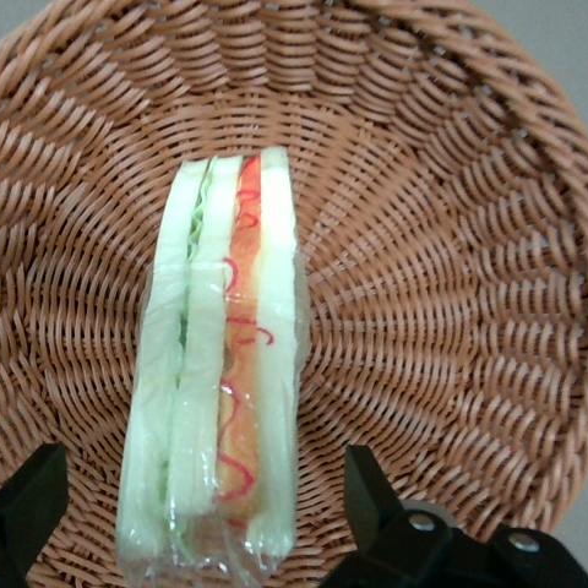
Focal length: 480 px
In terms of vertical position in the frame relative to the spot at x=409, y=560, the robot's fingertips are further up.
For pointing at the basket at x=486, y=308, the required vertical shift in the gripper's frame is up.
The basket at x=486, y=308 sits 14.5 centimetres from the gripper's fingertips.
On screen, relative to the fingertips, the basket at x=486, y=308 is higher.
